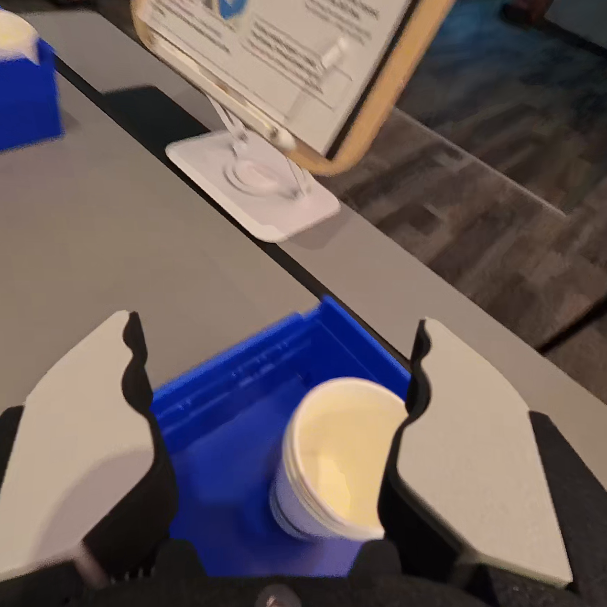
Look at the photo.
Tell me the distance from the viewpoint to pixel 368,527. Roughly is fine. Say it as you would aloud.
eight inches
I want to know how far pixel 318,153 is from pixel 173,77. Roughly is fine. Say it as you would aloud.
nineteen inches
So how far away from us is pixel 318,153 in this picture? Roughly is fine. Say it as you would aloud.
fifteen inches
